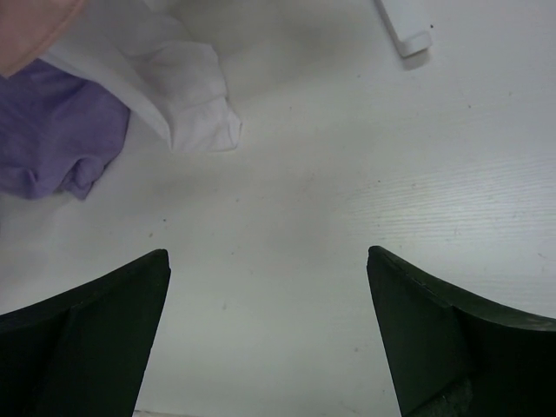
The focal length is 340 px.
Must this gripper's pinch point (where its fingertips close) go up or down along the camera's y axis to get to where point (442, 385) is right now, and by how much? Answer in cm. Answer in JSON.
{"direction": "down", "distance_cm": 2.2}

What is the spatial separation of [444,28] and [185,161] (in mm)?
347

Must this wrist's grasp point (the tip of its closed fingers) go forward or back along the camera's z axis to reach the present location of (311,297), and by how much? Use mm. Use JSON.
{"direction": "forward", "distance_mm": 207}

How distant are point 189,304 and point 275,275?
0.368 feet

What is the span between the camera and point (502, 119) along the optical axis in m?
0.335

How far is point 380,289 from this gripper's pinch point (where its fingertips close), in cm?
4.9

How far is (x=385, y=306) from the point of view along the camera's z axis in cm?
12.4

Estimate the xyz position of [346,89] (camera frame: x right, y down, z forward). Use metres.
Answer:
(0.078, -0.143, 0.401)

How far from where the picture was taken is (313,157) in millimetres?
394

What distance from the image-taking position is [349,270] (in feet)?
1.147

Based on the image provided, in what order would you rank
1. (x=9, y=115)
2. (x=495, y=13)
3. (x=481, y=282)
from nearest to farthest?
1. (x=481, y=282)
2. (x=495, y=13)
3. (x=9, y=115)

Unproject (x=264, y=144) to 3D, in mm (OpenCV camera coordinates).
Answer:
(-18, -81, 421)

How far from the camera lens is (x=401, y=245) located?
0.338 metres

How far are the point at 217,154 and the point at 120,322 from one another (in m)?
0.356

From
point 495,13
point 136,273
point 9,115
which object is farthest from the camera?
point 9,115

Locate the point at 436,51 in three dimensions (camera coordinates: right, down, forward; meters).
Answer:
(0.173, -0.176, 0.375)

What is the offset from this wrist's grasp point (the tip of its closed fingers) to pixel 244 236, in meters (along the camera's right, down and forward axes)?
(-0.036, 0.011, 0.251)

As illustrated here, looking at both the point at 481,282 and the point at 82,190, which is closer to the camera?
the point at 481,282

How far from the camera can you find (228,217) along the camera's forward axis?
413 millimetres

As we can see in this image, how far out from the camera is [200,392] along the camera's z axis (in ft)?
1.219

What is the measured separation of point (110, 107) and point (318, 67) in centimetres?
30.3

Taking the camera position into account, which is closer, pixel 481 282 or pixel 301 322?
pixel 481 282

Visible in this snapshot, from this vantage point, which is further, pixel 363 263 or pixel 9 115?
pixel 9 115

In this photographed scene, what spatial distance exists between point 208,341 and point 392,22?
0.412m

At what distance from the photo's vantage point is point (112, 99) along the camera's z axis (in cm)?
49.4

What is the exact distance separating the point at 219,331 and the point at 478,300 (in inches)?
13.31

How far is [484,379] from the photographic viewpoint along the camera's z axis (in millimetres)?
63
